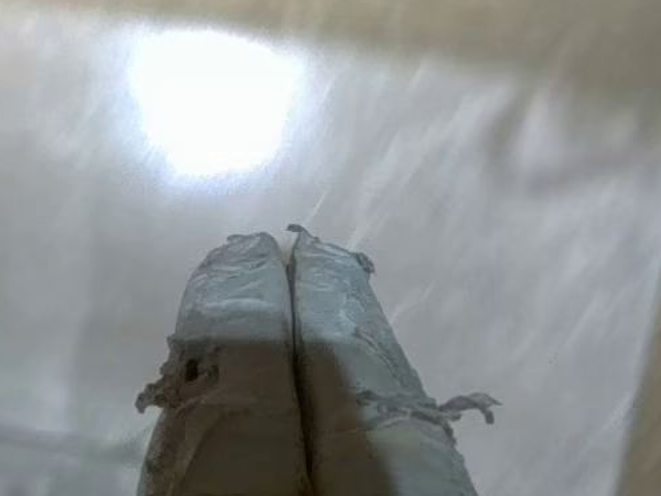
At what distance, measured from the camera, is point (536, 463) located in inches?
26.21

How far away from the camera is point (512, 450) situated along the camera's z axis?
663 mm

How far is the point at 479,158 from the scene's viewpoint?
2.113ft

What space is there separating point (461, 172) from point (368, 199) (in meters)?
0.070

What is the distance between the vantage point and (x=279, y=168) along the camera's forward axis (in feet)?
2.060

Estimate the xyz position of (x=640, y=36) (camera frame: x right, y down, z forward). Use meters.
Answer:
(0.214, -0.148, 0.653)

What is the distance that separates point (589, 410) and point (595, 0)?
0.296 meters

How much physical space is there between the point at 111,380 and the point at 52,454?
75 millimetres

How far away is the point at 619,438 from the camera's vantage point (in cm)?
67.1

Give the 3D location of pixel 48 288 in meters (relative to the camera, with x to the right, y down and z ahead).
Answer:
(-0.211, 0.030, 0.614)

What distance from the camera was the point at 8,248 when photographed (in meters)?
0.608

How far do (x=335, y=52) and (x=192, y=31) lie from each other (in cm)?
10.2

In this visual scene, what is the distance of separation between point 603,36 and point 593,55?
1.4cm

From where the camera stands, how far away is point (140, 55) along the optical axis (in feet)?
1.996

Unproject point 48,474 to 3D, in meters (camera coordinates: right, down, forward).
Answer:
(-0.219, 0.174, 0.627)

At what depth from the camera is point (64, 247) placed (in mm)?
612

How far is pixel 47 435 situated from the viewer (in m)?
0.623

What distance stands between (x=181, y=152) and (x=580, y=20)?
0.297m
